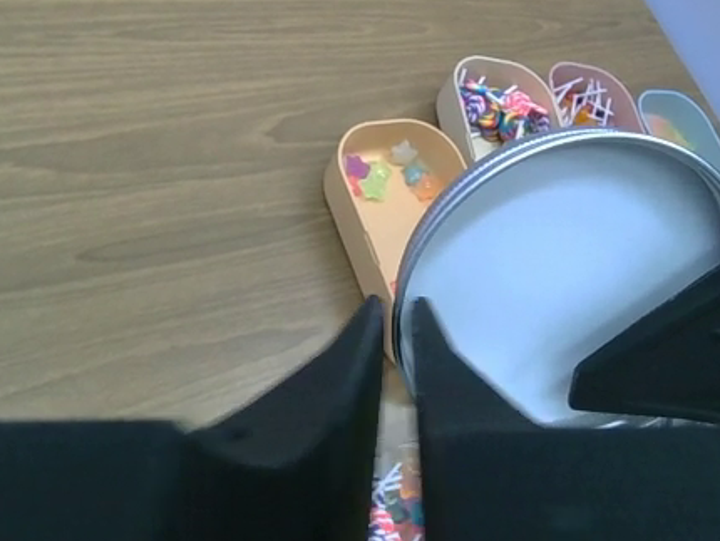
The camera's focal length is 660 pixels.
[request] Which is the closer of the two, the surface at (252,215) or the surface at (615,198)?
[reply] The surface at (615,198) is in front.
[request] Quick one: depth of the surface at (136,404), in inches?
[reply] Somewhere near 14.9 inches.
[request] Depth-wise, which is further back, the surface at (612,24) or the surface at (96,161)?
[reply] The surface at (612,24) is the more distant one.
